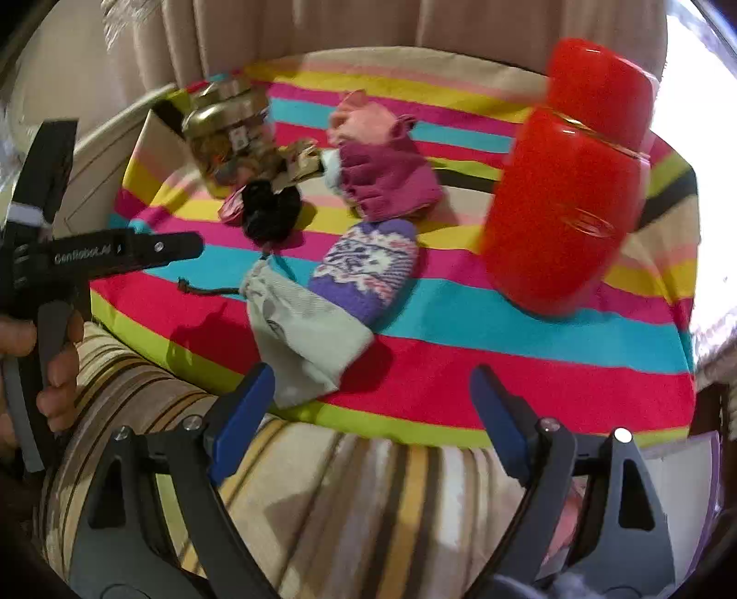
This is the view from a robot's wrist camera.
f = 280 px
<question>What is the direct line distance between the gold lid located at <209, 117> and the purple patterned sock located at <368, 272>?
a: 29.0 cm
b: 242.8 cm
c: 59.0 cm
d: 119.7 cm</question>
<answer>a</answer>
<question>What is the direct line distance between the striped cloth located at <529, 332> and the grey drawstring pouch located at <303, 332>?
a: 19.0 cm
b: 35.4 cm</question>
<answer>a</answer>
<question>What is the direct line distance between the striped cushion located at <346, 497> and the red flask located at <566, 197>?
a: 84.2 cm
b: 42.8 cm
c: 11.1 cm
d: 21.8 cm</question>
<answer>d</answer>
